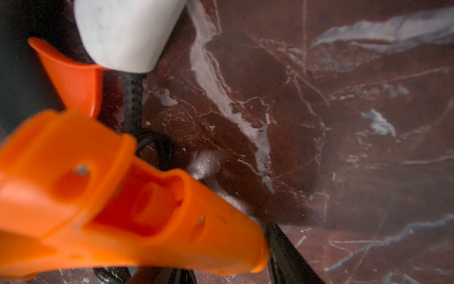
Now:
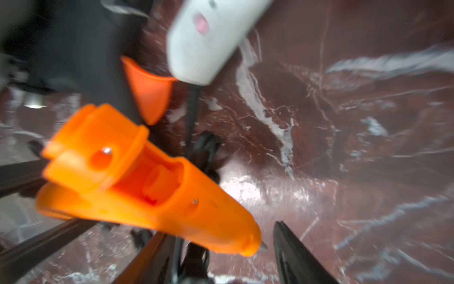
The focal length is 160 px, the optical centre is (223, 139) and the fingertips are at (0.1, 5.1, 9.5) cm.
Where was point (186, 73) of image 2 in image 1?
[109, 56]
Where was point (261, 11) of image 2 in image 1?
out of view
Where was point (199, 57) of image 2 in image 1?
[119, 29]
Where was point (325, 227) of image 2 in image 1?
[314, 247]
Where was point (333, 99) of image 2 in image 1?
[323, 86]
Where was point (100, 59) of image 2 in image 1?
out of view
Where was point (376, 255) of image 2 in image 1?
[376, 279]
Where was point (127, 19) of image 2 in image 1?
out of view
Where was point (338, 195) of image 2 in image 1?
[329, 210]
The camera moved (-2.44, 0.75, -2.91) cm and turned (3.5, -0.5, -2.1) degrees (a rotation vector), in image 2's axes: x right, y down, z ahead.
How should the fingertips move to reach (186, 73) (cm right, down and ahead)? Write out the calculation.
Same point in image 1: (109, 56)
Lens distortion: small
Corrected for the turn = (109, 56) rotated by (-3.5, 0.5, 2.1) degrees = (117, 65)
Disparity in x = 117 − 186 = -69 px
Pixels from centre = 117 − 223 = -106 px
Depth = (focal length × move right − pixels from centre × move ahead) / disparity = (160 × (-2.44) − (-106) × (-2.91)) / (-69) = (-390.4 − 308.46) / (-69) = -698.86 / (-69) = 10.1 cm
Right of the camera ≈ -2.3 cm
Down from the camera ≈ -3.9 cm
Offset = (right, down, depth) − fingertips = (-2.3, -3.9, 10.1) − (0.1, 5.1, 9.5) = (-2.4, -9.0, 0.6) cm
Is that point where the fingertips would close? no
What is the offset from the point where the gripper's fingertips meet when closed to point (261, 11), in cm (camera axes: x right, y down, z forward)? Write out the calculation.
Same point in image 1: out of view, so can't triangulate
Depth ≈ 8.4 cm
Right of the camera ≈ 2.0 cm
Down from the camera ≈ -6.3 cm
Offset = (right, down, depth) − fingertips = (2.0, -6.3, 8.4) − (0.1, 5.1, 9.5) = (1.9, -11.4, -1.1) cm
Is that point where the fingertips would close? no
